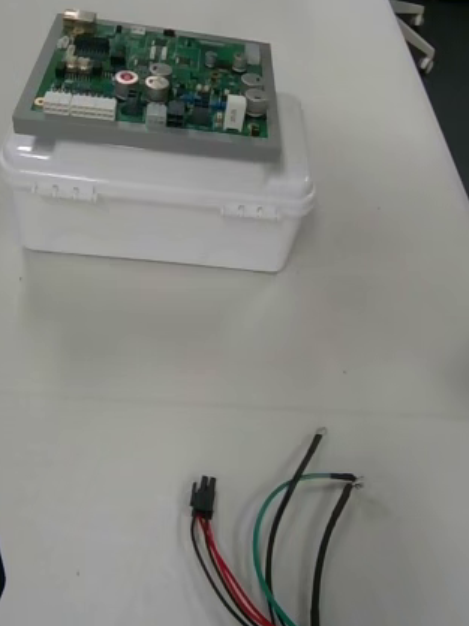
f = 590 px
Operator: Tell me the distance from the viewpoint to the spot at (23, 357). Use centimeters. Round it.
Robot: 47
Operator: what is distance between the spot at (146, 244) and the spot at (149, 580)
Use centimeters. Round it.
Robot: 26
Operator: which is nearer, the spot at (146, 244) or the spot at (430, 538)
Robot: spot at (430, 538)
